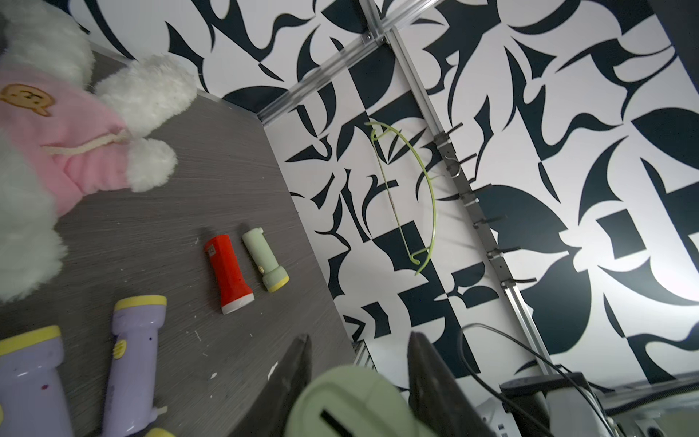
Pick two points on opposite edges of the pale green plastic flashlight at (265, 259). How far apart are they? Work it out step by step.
True size ~ 12.3 cm
Opposite edges: (249, 230), (280, 287)
Size in the image = sqrt((280 - 249)**2 + (287 - 230)**2) = 65 px
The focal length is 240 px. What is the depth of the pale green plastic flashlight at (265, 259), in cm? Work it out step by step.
Depth = focal length * true size / size in the image = 240 * 12.3 / 65 = 45.4 cm
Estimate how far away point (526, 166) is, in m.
0.613
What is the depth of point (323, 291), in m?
0.688
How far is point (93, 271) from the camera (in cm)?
27.8
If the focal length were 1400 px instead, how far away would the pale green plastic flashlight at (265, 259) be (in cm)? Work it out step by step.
Depth = focal length * true size / size in the image = 1400 * 12.3 / 65 = 264.9 cm
